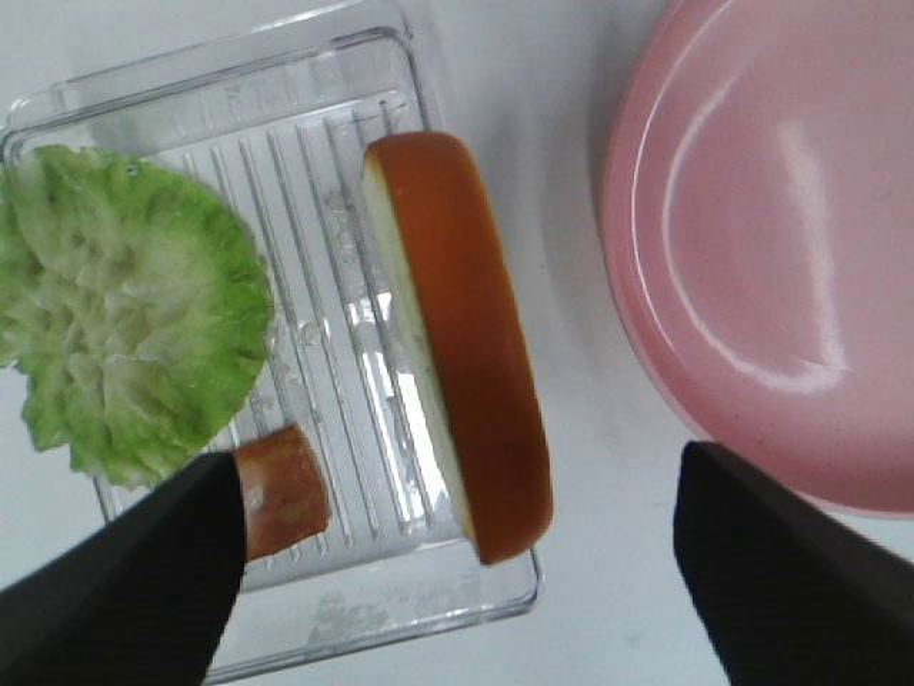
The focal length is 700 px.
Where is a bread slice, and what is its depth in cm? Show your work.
Pixel: (463, 388)
Edges: (408, 133), (526, 548)
Span in pixels = sqrt((526 - 408)^2 + (548 - 133)^2) = 431 px
Real span ≈ 8.4 cm
Depth = focal length * real span / span in pixels = 700 * 8.4 / 431 = 13.6 cm
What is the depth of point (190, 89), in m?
0.215
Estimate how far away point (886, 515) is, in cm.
24.2
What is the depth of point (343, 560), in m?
0.277
